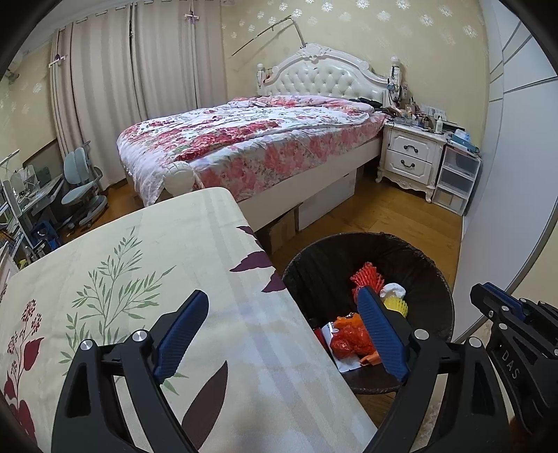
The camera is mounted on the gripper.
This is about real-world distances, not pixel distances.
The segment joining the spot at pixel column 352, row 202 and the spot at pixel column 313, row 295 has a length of 1.31 metres.
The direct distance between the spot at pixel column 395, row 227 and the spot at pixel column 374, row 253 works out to 1.07 metres.
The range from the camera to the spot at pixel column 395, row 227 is 1.26 metres.
